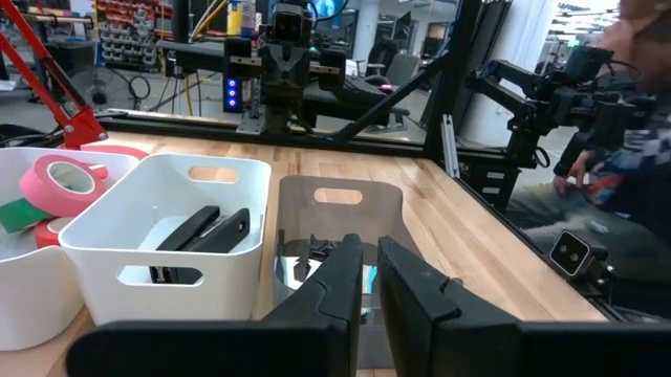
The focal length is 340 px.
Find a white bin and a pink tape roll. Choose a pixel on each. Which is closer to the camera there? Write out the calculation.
White bin: pixel (157, 197), depth ≈ 39.9 cm
Pink tape roll: pixel (61, 186), depth ≈ 32.0 cm
Compare the depths: 32.0 < 39.9
Closer: pink tape roll
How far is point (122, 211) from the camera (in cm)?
31.9
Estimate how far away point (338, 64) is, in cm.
56.1
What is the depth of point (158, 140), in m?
0.691
